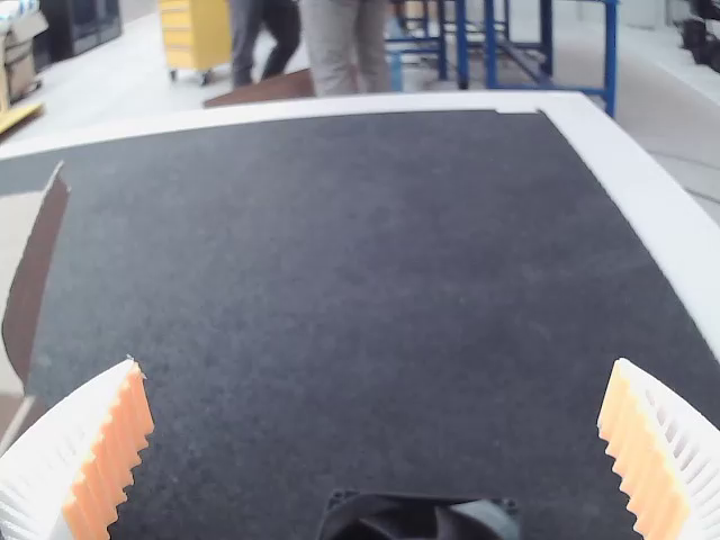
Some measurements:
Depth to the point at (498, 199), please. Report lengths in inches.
25.2
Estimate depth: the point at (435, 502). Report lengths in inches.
10.9
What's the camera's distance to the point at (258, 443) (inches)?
14.2
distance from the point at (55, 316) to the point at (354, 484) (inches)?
13.1
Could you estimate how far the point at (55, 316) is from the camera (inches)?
19.5
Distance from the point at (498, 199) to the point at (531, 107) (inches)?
15.5
